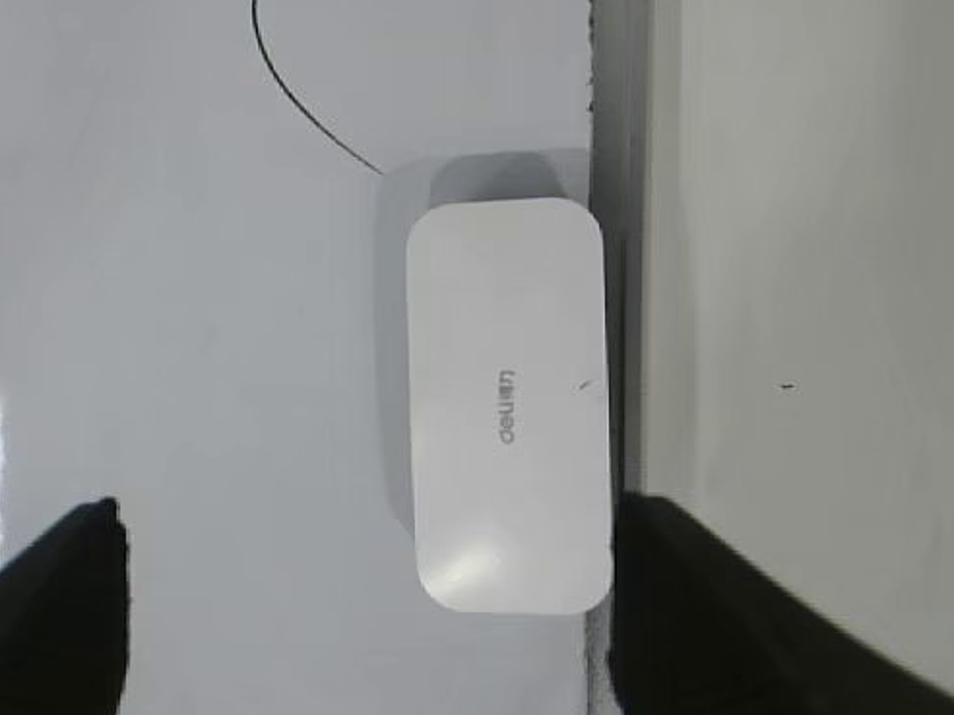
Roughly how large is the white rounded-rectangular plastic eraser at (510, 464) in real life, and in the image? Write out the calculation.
Physical size ≈ 13.5 cm
Endpoints: (503, 203), (515, 611)
Apparent size = √((515 − 503)² + (611 − 203)²) = 408 px
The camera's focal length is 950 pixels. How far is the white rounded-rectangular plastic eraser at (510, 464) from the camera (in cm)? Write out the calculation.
Depth = focal length × physical size ÷ apparent size = 950 × 13.5 ÷ 408 = 31.4 cm
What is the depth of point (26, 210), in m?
0.361
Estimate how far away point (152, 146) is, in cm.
35.1
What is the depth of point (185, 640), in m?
0.352
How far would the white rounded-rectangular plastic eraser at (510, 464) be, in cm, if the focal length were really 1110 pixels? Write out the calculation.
Depth = focal length × physical size ÷ apparent size = 1110 × 13.5 ÷ 408 = 36.7 cm
